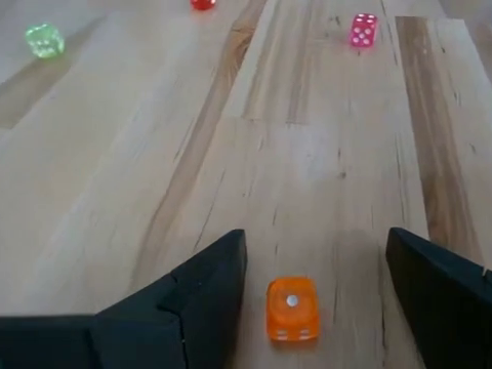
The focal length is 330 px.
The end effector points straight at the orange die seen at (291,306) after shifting 1.0 cm left and 0.8 cm down.
